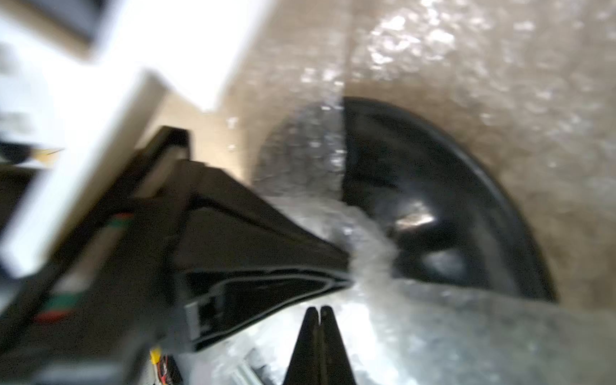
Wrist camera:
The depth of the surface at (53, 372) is 5 centimetres.
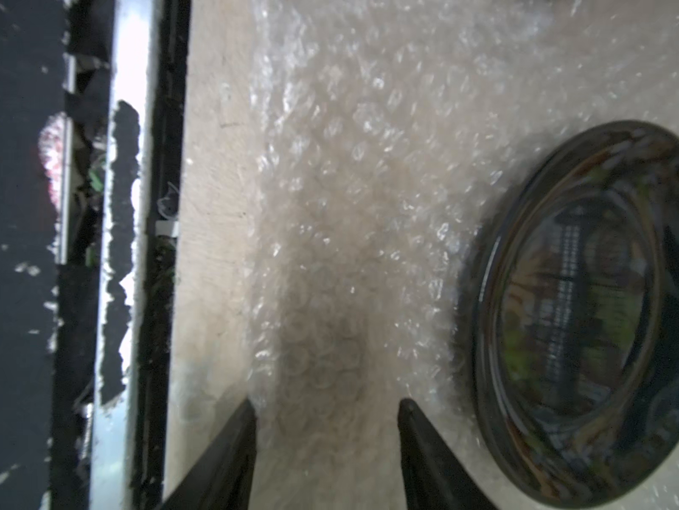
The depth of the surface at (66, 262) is 7 centimetres.
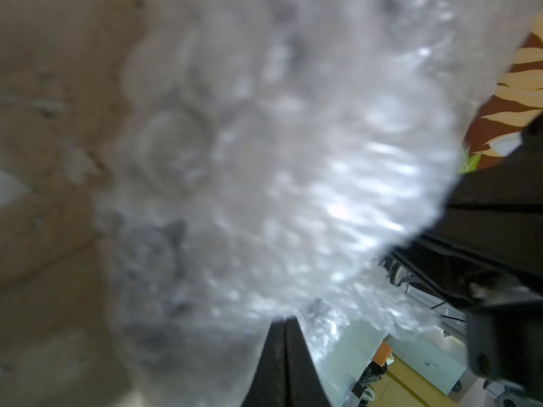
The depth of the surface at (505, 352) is 9 centimetres.
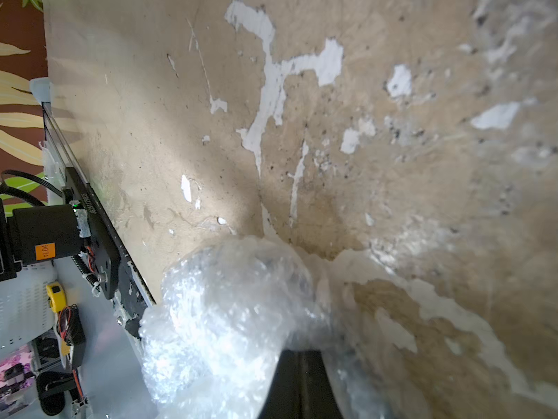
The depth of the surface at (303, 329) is 9 centimetres.
